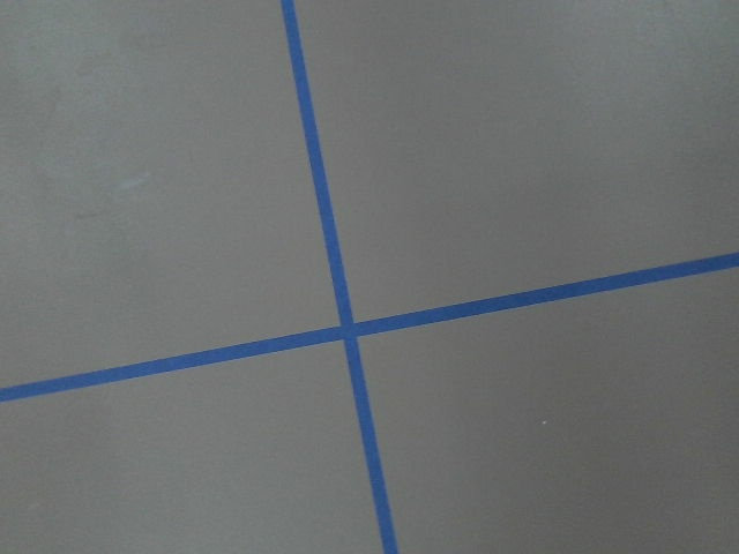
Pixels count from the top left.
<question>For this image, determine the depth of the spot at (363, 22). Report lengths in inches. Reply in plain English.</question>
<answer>The camera is separated from the spot at (363, 22) by 16.2 in.</answer>
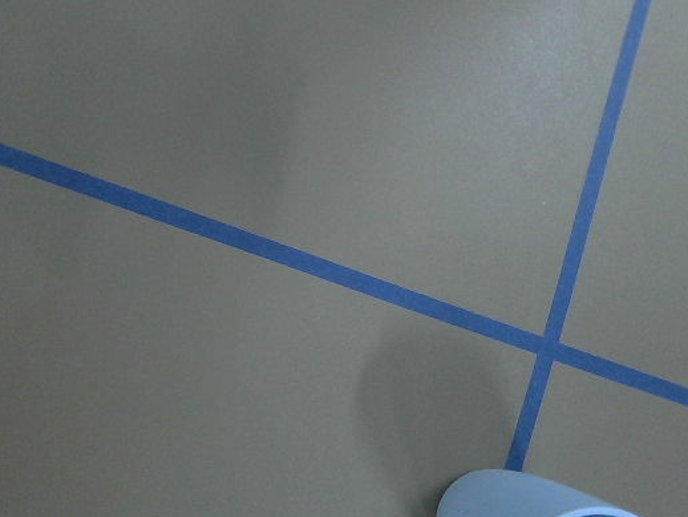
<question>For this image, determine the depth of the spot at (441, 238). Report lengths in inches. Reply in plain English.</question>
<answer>The camera is separated from the spot at (441, 238) by 13.1 in.</answer>
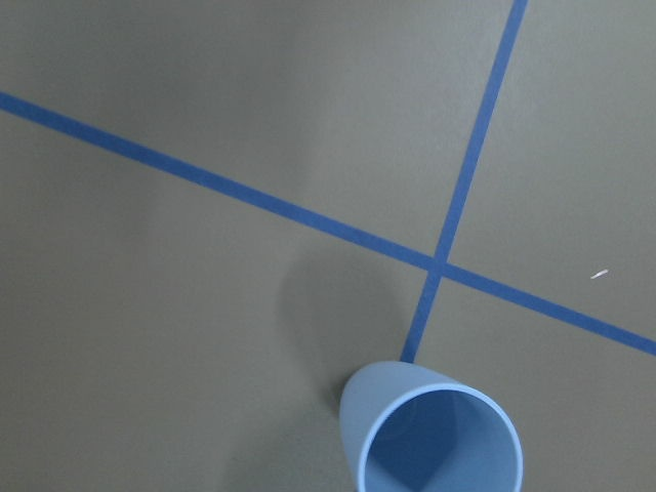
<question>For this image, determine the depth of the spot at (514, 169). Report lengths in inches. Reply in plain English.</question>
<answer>The camera is separated from the spot at (514, 169) by 13.1 in.</answer>
